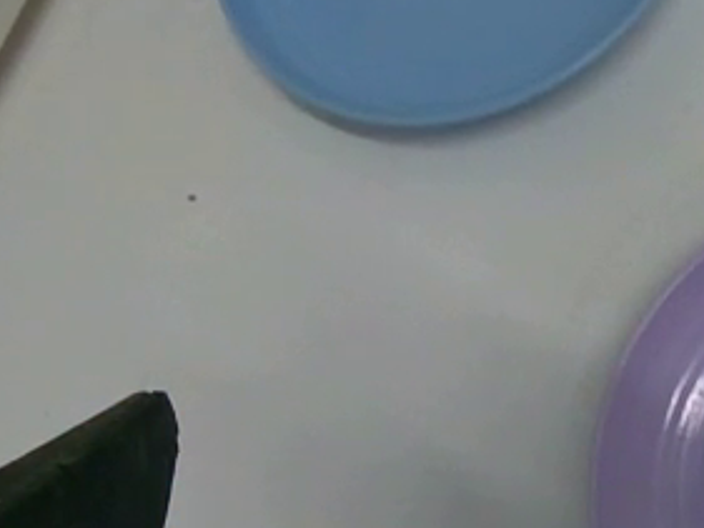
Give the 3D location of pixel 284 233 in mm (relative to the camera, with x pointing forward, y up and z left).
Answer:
(391, 12, 25)

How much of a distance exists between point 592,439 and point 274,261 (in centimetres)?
14.2

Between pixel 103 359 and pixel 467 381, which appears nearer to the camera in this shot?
pixel 467 381

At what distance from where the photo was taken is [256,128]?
408 mm

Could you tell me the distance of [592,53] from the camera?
0.334 metres

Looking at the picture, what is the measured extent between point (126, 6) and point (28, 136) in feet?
0.237

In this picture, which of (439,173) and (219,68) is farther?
(219,68)

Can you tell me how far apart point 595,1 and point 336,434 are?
0.184 meters

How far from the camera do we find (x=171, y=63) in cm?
43.4

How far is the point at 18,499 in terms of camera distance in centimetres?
10.6

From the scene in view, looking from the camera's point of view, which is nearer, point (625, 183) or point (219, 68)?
point (625, 183)

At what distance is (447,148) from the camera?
370mm

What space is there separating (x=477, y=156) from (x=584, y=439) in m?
0.111

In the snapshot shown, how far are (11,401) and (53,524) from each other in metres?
0.337

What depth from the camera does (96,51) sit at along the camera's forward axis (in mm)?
453

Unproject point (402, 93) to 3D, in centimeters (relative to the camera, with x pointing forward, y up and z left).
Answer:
(37.4, 6.4, -2.0)

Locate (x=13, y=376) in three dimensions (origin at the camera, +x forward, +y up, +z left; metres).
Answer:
(0.432, -0.047, 0.139)

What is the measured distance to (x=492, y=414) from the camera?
33.9 cm

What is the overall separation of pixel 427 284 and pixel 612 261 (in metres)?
0.069

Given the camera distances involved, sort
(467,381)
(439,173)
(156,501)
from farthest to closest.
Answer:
1. (439,173)
2. (467,381)
3. (156,501)

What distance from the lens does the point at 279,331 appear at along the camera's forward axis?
15.07 inches

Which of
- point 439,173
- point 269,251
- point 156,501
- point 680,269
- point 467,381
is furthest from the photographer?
point 269,251

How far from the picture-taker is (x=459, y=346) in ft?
1.149
